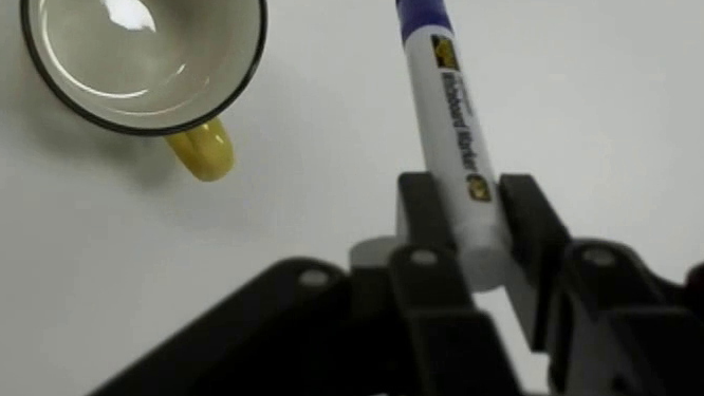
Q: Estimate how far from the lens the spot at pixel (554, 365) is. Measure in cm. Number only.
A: 13.7
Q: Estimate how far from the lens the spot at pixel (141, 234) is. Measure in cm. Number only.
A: 38.6
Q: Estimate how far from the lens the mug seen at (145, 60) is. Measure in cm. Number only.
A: 36.6
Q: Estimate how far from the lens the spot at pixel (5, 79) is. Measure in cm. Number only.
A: 34.9
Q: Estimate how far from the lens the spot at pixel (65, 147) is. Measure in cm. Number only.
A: 36.5
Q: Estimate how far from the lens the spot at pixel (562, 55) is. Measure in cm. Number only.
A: 49.5
